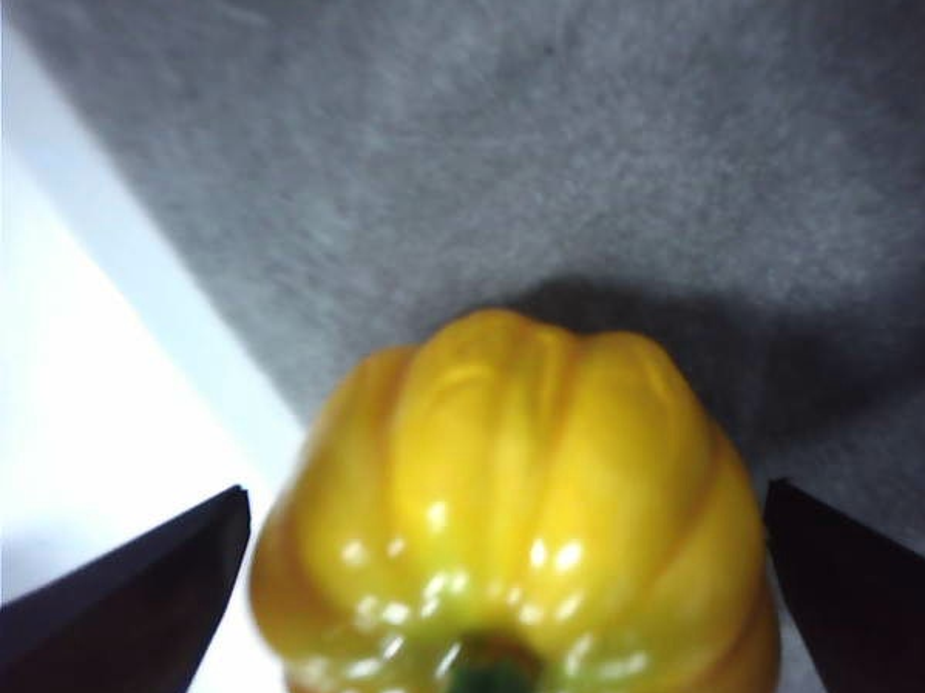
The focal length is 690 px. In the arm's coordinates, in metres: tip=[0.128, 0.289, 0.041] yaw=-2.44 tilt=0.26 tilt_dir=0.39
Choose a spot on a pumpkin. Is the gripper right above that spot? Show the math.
Pumpkin: at (518, 511)
Spot straight below the gripper: (512, 505)
Gap right in the picture: about 0.008 m
Gap up in the picture: about 0.019 m
Picture right, in the arm's axes = (cos(yaw), sin(yaw)) = (cos(-2.44), sin(-2.44)) = (-0.764, -0.645)
Picture up, in the arm's axes = (-sin(yaw), cos(yaw)) = (0.645, -0.764)
Move = gap right * picture right + gap up * picture up = 0.008 * (-0.764, -0.645) + 0.019 * (0.645, -0.764) = (0.006, -0.020) m
New position = tip + move = (0.128, 0.289) + (0.006, -0.020) = (0.134, 0.269) m
Distance to move = sqrt(0.006^2 + (-0.020)^2) = 0.021 m
Lined up (within 0.02 m)? 0.021 >= 0.02, so no
